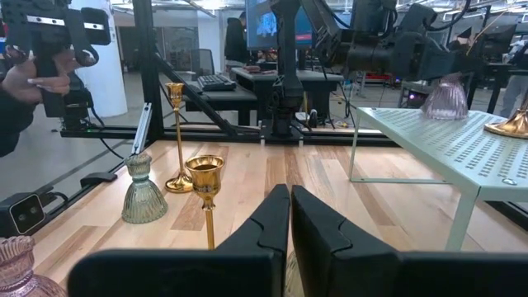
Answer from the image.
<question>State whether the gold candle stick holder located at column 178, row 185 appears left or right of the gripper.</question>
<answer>left</answer>
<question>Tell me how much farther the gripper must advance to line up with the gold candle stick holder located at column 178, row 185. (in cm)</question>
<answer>34.7</answer>
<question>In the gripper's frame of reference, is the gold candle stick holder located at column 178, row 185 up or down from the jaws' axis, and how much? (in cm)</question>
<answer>17.9 down</answer>
